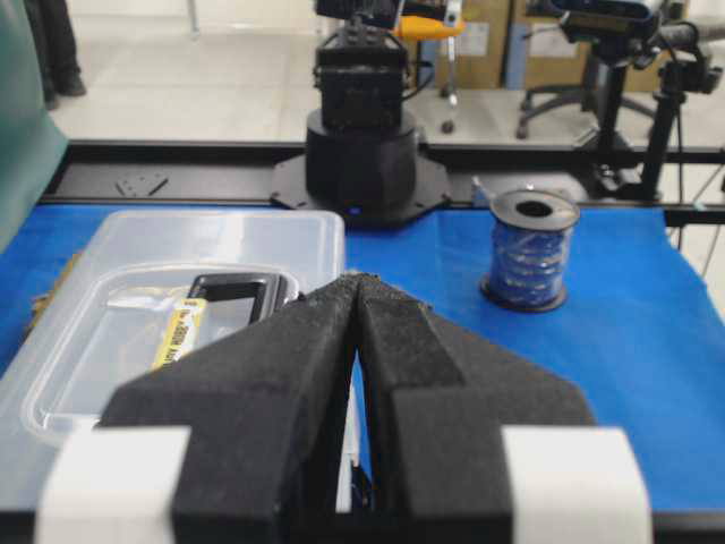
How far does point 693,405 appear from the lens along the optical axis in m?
0.09

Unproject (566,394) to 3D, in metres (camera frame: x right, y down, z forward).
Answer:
(0.020, 0.012, 0.065)

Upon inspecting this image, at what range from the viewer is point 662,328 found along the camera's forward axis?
580mm

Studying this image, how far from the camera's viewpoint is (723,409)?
90 mm

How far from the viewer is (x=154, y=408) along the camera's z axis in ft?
0.21

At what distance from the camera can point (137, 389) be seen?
0.219ft

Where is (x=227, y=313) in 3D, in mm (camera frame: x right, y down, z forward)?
(-95, 35, 557)

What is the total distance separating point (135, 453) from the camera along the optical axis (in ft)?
0.19

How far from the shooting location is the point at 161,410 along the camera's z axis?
2.51 inches

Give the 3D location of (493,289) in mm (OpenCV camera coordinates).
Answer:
(123, 19, 616)

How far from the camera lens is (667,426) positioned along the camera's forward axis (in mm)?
89

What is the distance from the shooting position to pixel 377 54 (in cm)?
66.2
